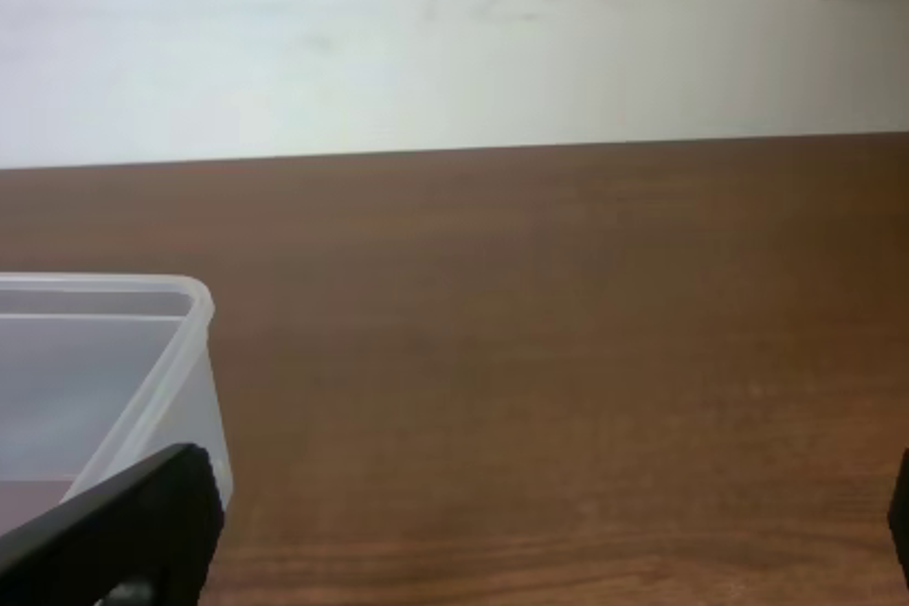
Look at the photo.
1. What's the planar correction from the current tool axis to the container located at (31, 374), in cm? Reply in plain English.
In the gripper's own frame, pointing the fingers straight at the container located at (31, 374) calls for a shift of 20.6 centimetres to the left and 10.1 centimetres down.
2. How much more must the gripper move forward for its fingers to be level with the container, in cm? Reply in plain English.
The fingertips would draw level with the container after a forward move of 15.6 centimetres.
